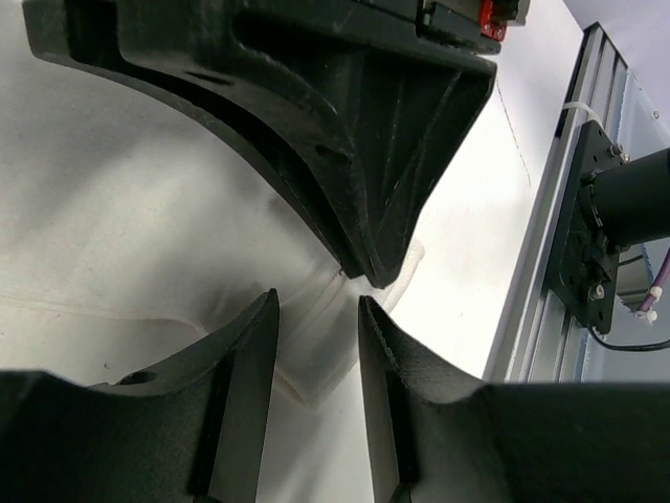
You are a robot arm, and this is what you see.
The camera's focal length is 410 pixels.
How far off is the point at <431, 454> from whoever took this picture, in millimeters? around 52 millimeters
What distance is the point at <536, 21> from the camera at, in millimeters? around 389 millimeters
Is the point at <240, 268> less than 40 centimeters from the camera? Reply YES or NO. YES
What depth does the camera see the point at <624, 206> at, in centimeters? around 29.4 centimeters
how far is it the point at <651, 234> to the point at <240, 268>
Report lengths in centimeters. around 29.9 centimeters
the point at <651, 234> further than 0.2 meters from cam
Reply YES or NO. YES
